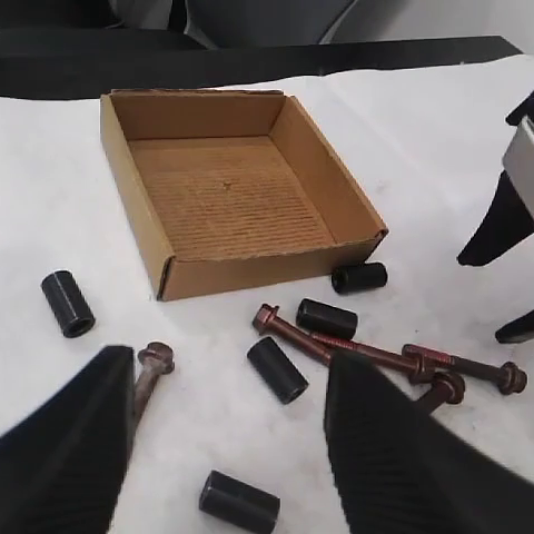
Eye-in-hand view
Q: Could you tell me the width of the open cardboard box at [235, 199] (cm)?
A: Measured across, the open cardboard box at [235, 199] comes to 15.9 centimetres.
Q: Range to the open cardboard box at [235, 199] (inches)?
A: The open cardboard box at [235, 199] appears at a camera distance of 15.7 inches.
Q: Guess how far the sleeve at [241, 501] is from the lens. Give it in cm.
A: Along the camera's viewing axis, the sleeve at [241, 501] is 24.4 centimetres out.
